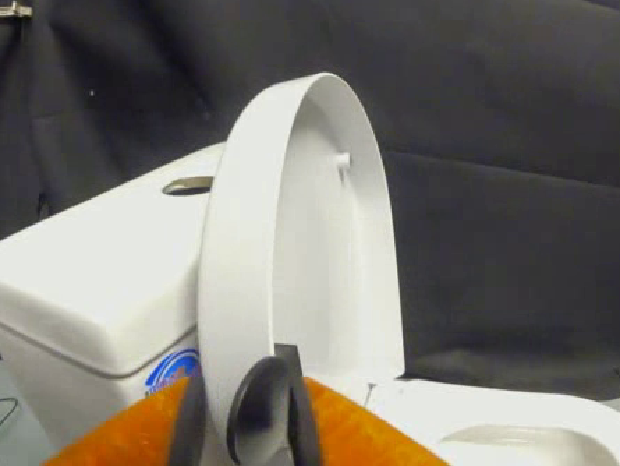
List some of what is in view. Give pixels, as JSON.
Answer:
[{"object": "small round blue label", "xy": [174, 371]}, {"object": "toilet lid", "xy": [294, 242]}]

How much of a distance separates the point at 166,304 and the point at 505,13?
0.737m

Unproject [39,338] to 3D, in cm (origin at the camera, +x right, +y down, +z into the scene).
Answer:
(-15.8, 7.5, 23.2)

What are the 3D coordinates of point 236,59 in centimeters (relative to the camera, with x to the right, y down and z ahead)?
(-12.8, -35.9, 76.2)

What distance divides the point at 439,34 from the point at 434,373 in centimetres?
77.5

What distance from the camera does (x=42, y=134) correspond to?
0.913 meters

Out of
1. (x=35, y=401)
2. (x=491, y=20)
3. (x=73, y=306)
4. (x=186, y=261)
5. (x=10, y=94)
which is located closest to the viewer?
(x=73, y=306)

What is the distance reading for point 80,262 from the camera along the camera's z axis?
0.247 metres

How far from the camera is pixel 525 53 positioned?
2.156ft

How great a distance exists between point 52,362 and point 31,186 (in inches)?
36.09

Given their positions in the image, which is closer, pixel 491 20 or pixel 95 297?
pixel 95 297

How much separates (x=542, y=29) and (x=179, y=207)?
0.689 meters

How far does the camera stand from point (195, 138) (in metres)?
0.862

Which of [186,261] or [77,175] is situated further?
[77,175]

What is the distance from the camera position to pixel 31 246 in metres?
0.264

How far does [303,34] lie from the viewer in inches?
28.54

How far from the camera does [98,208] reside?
0.328 meters

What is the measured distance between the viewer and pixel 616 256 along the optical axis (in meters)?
0.766
